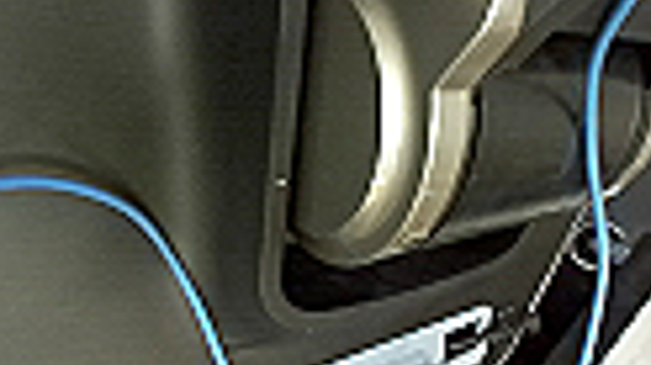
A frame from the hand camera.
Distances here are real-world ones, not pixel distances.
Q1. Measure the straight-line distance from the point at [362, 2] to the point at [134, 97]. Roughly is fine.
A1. 0.09 metres

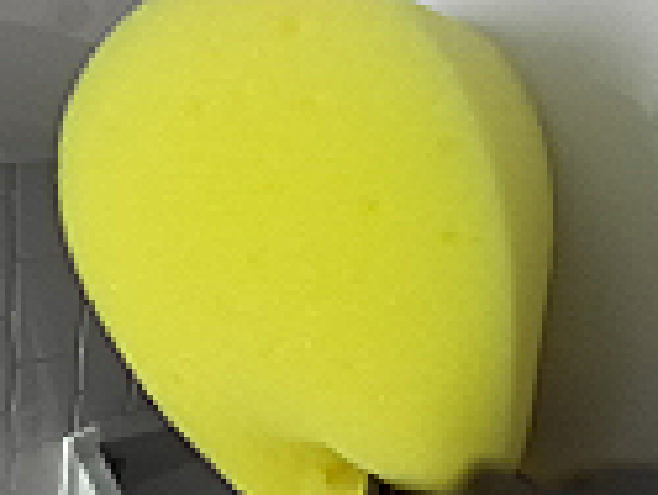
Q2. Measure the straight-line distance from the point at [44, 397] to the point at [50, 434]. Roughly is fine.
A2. 0.08 metres

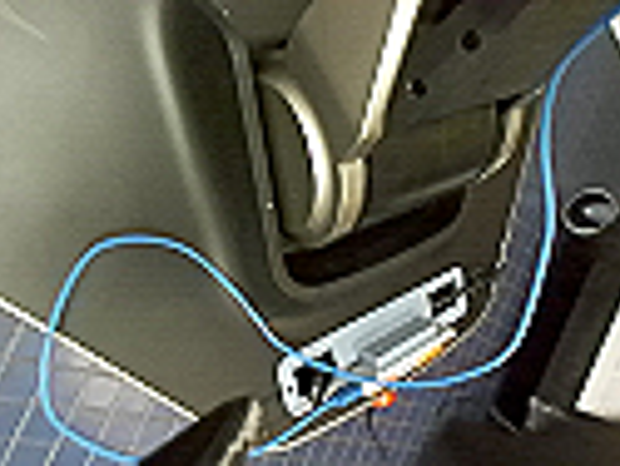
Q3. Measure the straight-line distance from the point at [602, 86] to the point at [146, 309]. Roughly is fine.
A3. 1.38 metres

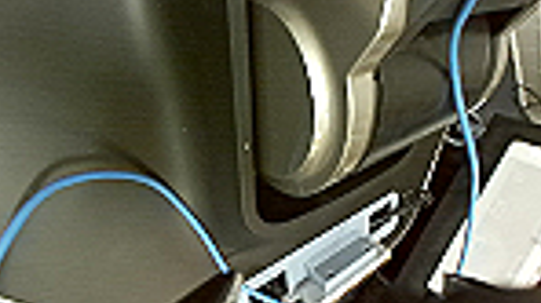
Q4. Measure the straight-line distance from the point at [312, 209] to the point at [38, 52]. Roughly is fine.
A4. 0.19 metres

